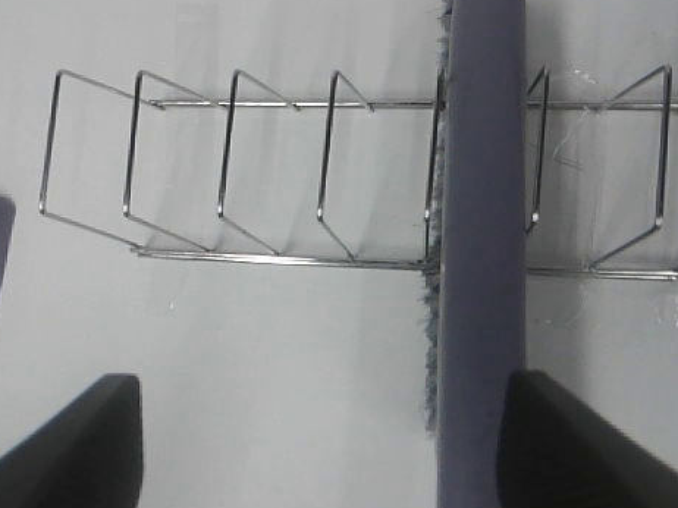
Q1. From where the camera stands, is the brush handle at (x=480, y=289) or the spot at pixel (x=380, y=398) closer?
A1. brush handle at (x=480, y=289)

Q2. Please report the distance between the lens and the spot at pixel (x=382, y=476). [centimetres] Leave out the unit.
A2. 36.1

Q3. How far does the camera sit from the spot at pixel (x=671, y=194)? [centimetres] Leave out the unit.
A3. 35.0

